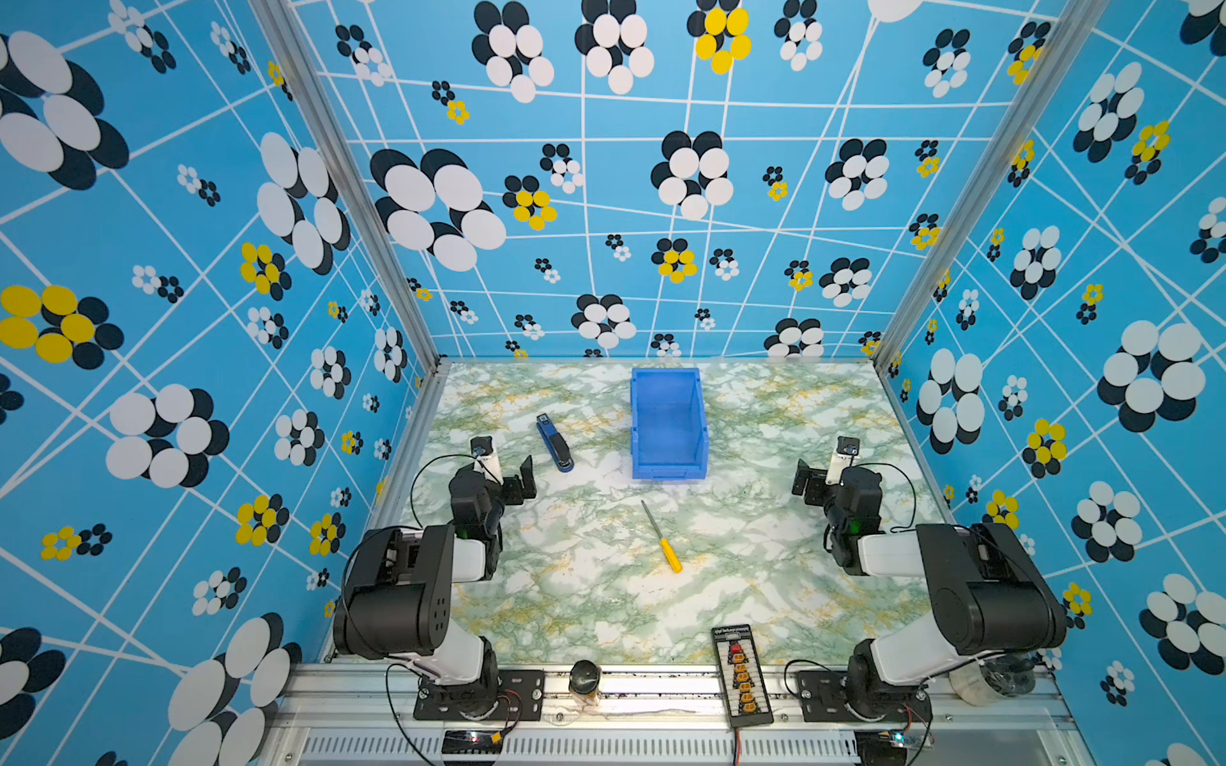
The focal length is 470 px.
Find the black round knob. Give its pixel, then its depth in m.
(585, 676), 0.681 m
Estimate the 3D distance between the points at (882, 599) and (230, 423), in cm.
108.0
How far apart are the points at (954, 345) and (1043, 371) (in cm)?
21.9
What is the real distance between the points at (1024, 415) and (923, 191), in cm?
46.1
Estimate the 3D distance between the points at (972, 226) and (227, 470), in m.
1.34
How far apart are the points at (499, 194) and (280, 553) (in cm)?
74.0
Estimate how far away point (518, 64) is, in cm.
77.2
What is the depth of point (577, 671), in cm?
68.4
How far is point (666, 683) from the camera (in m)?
0.78
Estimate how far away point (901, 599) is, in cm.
84.6
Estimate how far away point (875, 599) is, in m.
0.85
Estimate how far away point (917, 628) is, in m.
0.56
